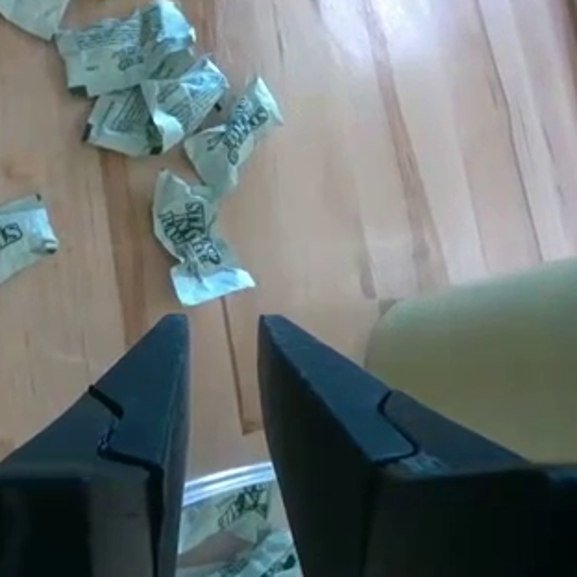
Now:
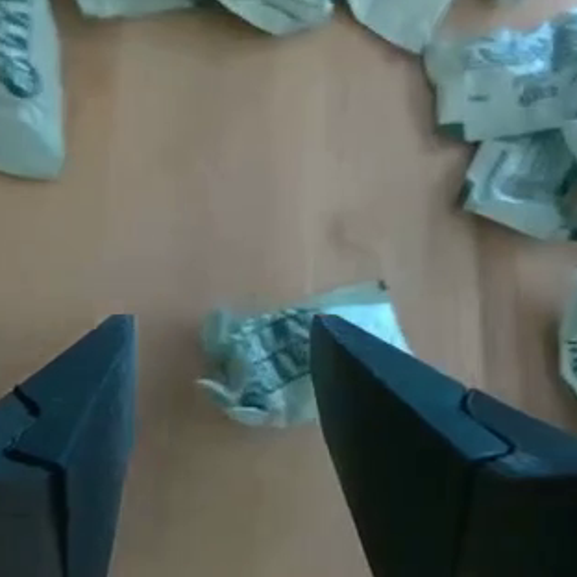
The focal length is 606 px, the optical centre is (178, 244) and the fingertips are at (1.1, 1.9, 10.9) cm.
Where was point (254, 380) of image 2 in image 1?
out of view
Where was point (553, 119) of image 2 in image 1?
[140, 78]
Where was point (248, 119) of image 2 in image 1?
out of view
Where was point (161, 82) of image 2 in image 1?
out of view
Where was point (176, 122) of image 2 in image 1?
out of view
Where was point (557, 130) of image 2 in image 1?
[140, 86]
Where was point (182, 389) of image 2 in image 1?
out of view
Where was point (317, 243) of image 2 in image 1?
out of view
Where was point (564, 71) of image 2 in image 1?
[147, 45]
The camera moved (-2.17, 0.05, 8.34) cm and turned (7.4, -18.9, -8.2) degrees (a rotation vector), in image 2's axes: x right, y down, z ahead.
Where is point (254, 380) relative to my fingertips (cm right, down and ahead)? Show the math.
In image 1: out of view, so can't triangulate
Depth by eye ≈ 11.4 cm
Right of the camera = (x - centre x) * depth / focal length = (254 - 178) * 11.4 / 606 = 1.4 cm
Down from the camera = (y - centre y) * depth / focal length = (380 - 244) * 11.4 / 606 = 2.6 cm
Offset = (right, down, depth) - fingertips = (1.4, 2.6, 11.4) - (1.1, 1.9, 10.9) = (0.3, 0.7, 0.5) cm
Between the fingers? yes
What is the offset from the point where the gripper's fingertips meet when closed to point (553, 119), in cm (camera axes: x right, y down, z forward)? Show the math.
In image 1: (140, 78)
Lens distortion: small
With the camera's turn undone = (140, 78) rotated by (-7.4, 18.9, 8.2) degrees = (361, 166)
Shift in x = 361 - 553 = -192 px
Pixels from centre = 361 - 178 = 183 px
Depth = (focal length * move right - pixels from centre * move ahead) / shift = (606 * (-2.17) - 183 * 8.34) / (-192) = (-1315.02 - 1526.22) / (-192) = -2841.24 / (-192) = 14.8 cm
Right of the camera = (x - centre x) * depth / focal length = (553 - 178) * 14.8 / 606 = 9.2 cm
Down from the camera = (y - centre y) * depth / focal length = (119 - 244) * 14.8 / 606 = -3.1 cm
Offset = (right, down, depth) - fingertips = (9.2, -3.1, 14.8) - (1.1, 1.9, 10.9) = (8.1, -5.0, 3.9) cm
Between the fingers? no
